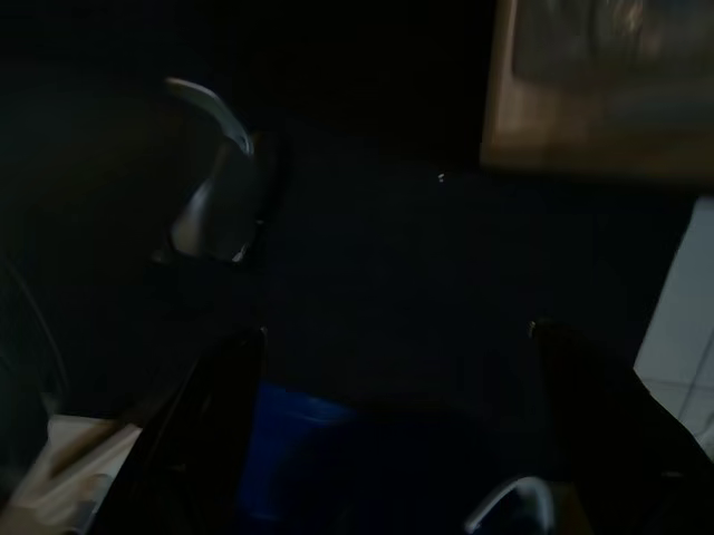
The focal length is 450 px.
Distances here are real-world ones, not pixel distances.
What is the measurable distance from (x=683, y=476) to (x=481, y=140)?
0.523 meters

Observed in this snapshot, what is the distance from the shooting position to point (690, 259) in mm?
609

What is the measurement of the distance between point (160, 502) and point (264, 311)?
54.9 centimetres

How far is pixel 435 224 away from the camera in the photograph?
59.6 centimetres

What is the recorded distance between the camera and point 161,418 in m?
0.075

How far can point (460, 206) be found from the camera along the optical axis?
587mm

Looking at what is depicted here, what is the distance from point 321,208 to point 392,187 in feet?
0.309

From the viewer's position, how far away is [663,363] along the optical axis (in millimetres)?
642

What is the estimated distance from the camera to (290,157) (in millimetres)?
543

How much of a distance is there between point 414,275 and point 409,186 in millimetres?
123

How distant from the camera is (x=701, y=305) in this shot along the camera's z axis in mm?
628

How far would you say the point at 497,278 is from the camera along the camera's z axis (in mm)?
618

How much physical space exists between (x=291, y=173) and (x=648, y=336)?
54.3 centimetres

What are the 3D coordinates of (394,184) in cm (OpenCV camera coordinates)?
(4.7, -10.0, 57.5)

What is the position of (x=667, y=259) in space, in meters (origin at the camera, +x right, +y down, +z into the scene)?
(0.422, -0.005, 0.607)

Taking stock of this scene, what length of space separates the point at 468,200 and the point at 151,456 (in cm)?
55.6

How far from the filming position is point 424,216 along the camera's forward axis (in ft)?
1.941

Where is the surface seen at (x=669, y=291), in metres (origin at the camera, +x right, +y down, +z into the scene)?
(0.433, 0.040, 0.618)
